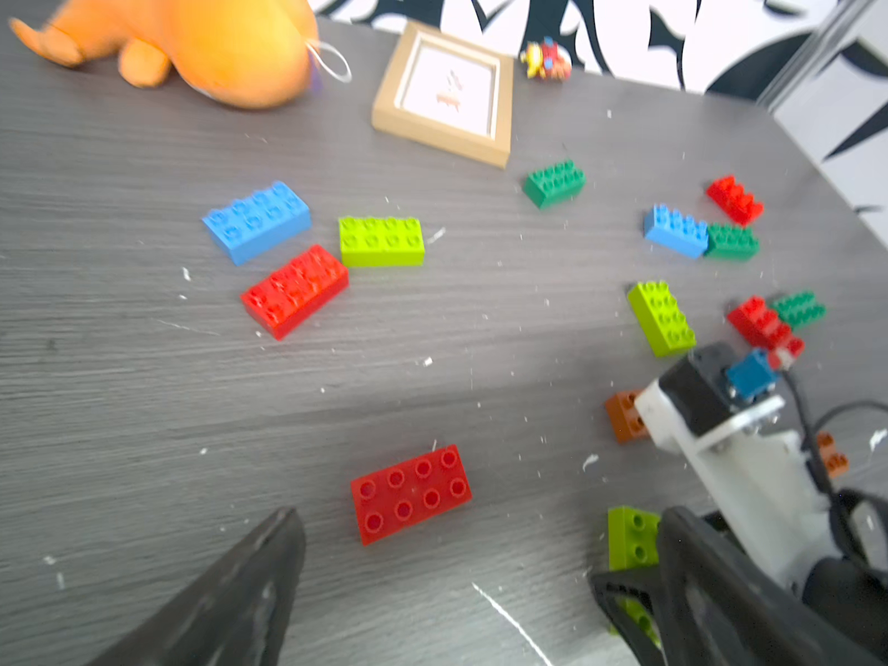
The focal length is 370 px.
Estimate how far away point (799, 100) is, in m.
0.703
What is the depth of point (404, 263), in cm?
30.8
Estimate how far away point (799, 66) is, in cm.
67.4
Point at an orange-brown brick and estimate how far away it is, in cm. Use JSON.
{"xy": [628, 426], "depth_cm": 27.2}
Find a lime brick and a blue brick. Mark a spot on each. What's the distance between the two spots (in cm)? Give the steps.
Lime brick: pixel (381, 241), depth ≈ 29.5 cm
Blue brick: pixel (270, 216), depth ≈ 27.8 cm
Difference in the image plane ≈ 8.0 cm
Depth difference = 29.5 - 27.8 = 1.7 cm
Straight-line distance = √(difference in the image plane² + depth difference²) = √(8.0² + 1.7²) = 8.2 cm
